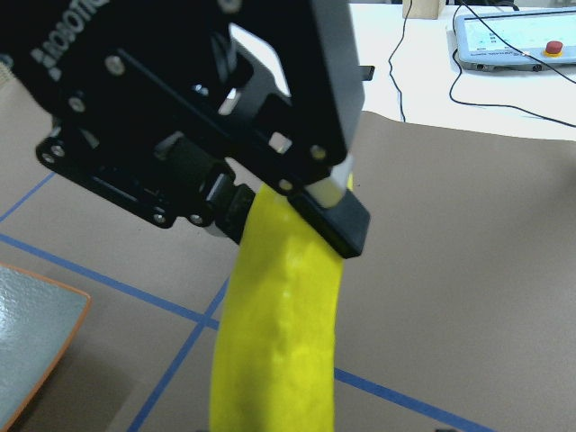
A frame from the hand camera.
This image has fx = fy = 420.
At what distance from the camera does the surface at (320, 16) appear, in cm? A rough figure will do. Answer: 10 centimetres
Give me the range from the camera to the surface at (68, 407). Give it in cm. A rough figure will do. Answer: 41 centimetres
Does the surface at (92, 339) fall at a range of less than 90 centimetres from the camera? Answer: Yep
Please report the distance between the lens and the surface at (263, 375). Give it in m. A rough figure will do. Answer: 0.15 metres
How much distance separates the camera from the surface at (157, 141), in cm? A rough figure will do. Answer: 15 centimetres
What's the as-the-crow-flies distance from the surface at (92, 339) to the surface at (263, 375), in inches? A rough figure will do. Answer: 15 inches
